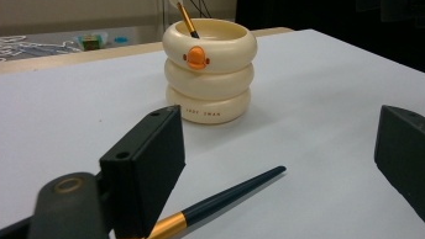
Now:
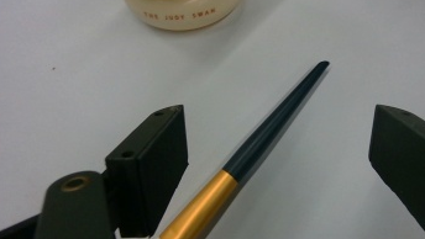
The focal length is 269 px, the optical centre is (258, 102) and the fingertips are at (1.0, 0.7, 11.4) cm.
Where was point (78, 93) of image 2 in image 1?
[107, 139]
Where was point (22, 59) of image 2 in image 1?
[83, 111]
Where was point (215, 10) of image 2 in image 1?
[220, 114]
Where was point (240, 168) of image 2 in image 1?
[195, 214]
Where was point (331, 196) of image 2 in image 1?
out of view
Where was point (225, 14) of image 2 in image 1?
[227, 120]
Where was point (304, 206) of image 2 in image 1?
out of view
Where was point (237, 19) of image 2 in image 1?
[235, 125]
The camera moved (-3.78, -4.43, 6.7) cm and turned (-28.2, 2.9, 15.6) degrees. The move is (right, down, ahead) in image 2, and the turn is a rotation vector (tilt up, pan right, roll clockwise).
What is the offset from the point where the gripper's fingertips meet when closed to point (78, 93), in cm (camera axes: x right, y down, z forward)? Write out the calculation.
Same point in image 1: (107, 139)
Lens distortion: small
With the camera's turn undone = (107, 139) rotated by (28.2, -2.9, -15.6) degrees = (84, 48)
Parallax in y = 48 - 93 = -45 px
Pixels from centre = 48 - 102 = -54 px
Depth = (focal length · move down - pixels from centre · move ahead) / parallax = (269 · (-4.43) - (-54) · 6.7) / (-45) = (-1191.67 - (-361.8)) / (-45) = -829.87 / (-45) = 18.4 cm
Right of the camera = (x - centre x) · depth / focal length = (78 - 258) · 18.4 / 269 = -12.3 cm
Down from the camera = (y - centre y) · depth / focal length = (93 - 102) · 18.4 / 269 = -0.6 cm
Offset = (right, down, depth) - fingertips = (-12.3, -0.6, 18.4) - (1.0, 0.7, 11.4) = (-13.3, -1.3, 7.0) cm
If I closed now, would that point be between the fingertips? no
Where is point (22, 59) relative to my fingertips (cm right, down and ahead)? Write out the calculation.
Same point in image 1: (83, 111)
Lens distortion: small
With the camera's turn undone = (83, 111) rotated by (28.2, -2.9, -15.6) degrees = (41, 26)
Parallax in y = 26 - 59 = -33 px
Pixels from centre = 26 - 102 = -76 px
Depth = (focal length · move down - pixels from centre · move ahead) / parallax = (269 · (-4.43) - (-76) · 6.7) / (-33) = (-1191.67 - (-509.2)) / (-33) = -682.47 / (-33) = 20.7 cm
Right of the camera = (x - centre x) · depth / focal length = (22 - 258) · 20.7 / 269 = -18.2 cm
Down from the camera = (y - centre y) · depth / focal length = (59 - 102) · 20.7 / 269 = -3.3 cm
Offset = (right, down, depth) - fingertips = (-18.2, -3.3, 20.7) - (1.0, 0.7, 11.4) = (-19.2, -4.0, 9.3) cm
If I closed now, would that point be between the fingertips? no
